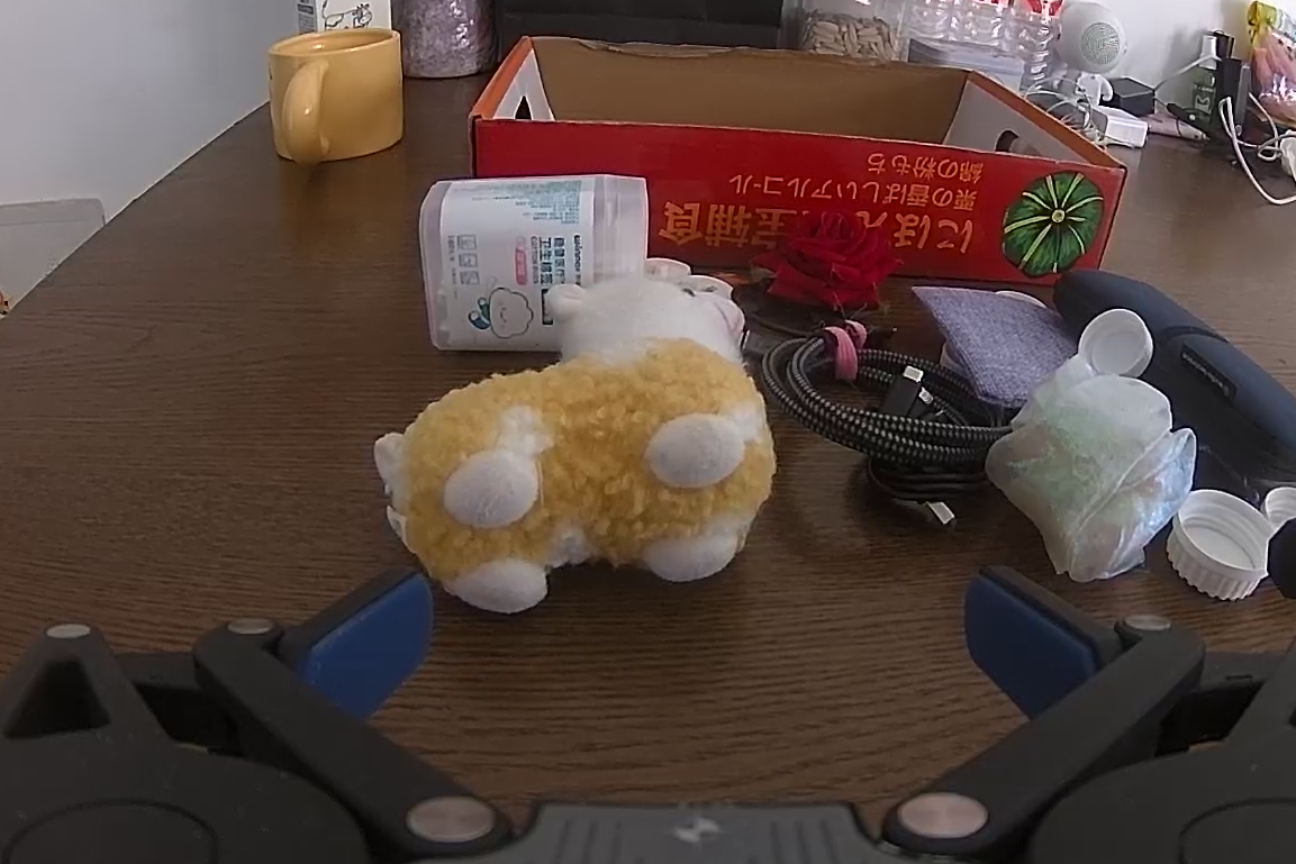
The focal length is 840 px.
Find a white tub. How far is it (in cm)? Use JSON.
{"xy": [532, 260], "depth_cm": 29.6}
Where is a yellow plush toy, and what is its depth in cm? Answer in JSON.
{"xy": [582, 456], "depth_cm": 20.2}
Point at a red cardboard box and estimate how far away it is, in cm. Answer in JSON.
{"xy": [796, 181], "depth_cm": 37.6}
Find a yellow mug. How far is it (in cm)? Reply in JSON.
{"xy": [335, 108], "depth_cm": 49.4}
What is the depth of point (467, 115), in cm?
61.7
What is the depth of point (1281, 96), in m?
0.84
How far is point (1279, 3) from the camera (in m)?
0.82
